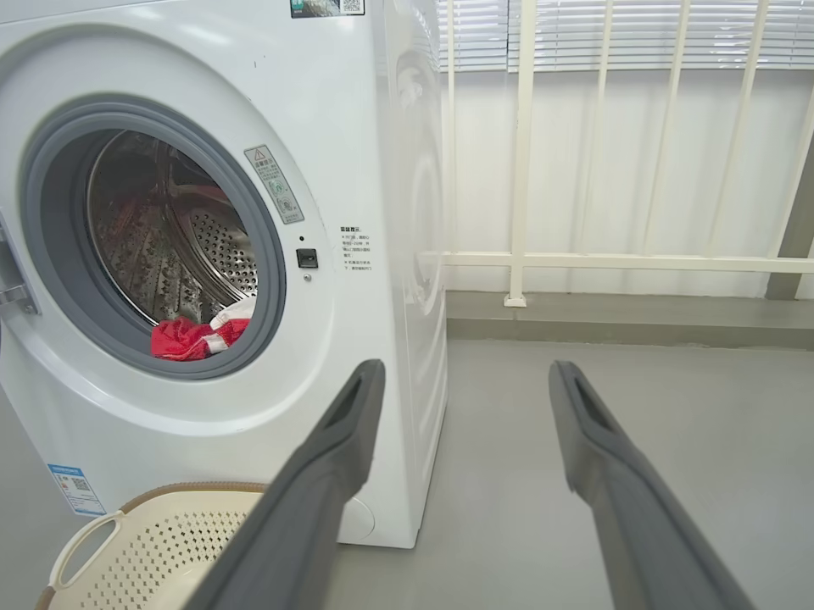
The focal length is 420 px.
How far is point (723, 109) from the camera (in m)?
1.143
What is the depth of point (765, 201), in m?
1.229
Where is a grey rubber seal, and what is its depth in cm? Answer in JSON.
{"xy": [82, 125], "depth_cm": 42.4}
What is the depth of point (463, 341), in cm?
124.6
